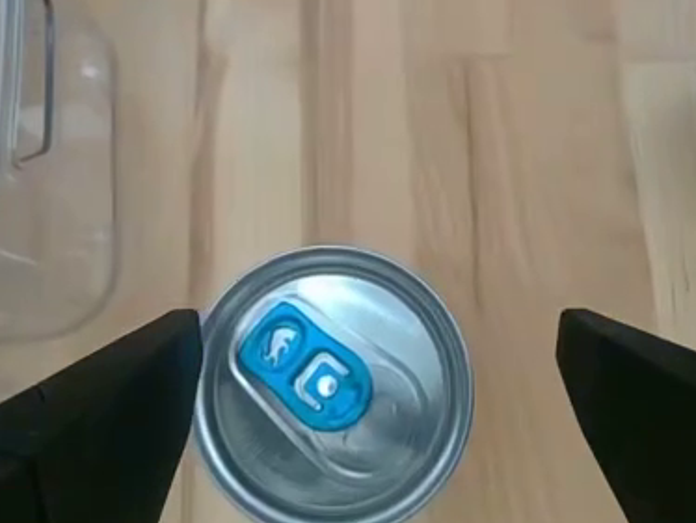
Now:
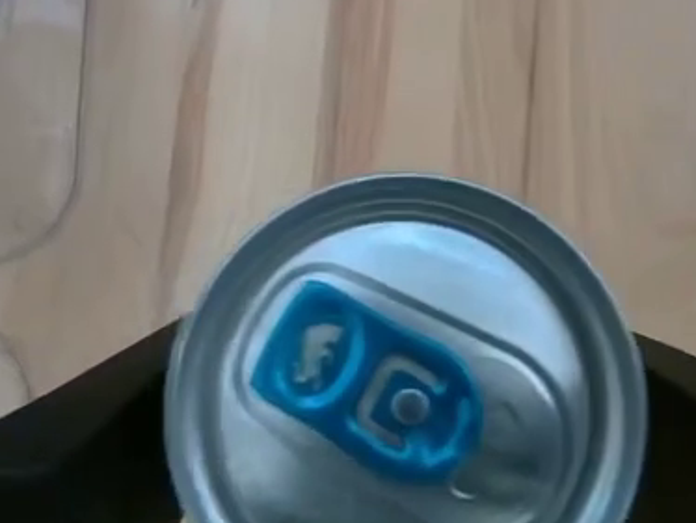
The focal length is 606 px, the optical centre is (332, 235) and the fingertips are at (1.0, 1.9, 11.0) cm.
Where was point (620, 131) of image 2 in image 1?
[548, 166]
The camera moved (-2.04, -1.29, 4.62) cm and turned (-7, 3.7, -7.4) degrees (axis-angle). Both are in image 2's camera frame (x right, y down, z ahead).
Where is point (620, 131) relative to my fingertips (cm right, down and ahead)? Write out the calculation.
Same point in image 1: (548, 166)
Lens distortion: small
Without the rotation = (548, 166) rotated by (7, -3.7, 7.4) degrees = (520, 118)
Disparity in x = 520 - 620 = -100 px
Pixels from centre = 520 - 332 = 188 px
Depth = (focal length × move right - pixels from centre × move ahead) / disparity = (606 × (-2.04) - 188 × 4.62) / (-100) = (-1236.24 - 868.56) / (-100) = -2104.8 / (-100) = 21.0 cm
Right of the camera = (x - centre x) × depth / focal length = (620 - 332) × 21.0 / 606 = 10.0 cm
Down from the camera = (y - centre y) × depth / focal length = (131 - 235) × 21.0 / 606 = -3.6 cm
Offset = (right, down, depth) - fingertips = (10.0, -3.6, 21.0) - (1.0, 1.9, 11.0) = (9.0, -5.5, 10.0) cm
Between the fingers? no
